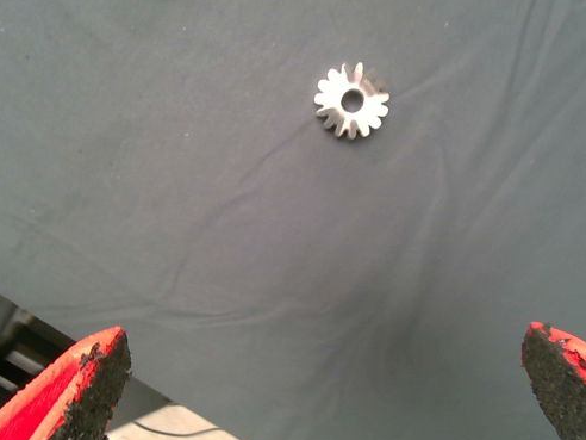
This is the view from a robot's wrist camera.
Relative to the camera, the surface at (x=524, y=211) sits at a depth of 36.1 cm.
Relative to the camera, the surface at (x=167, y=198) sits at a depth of 35.8 cm.
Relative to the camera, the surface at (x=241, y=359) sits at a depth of 38.5 cm.
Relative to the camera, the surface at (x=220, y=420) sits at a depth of 39.6 cm.
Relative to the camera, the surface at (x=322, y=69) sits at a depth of 33.9 cm.
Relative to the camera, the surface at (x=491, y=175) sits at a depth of 35.6 cm.
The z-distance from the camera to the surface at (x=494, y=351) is 38.4 cm.
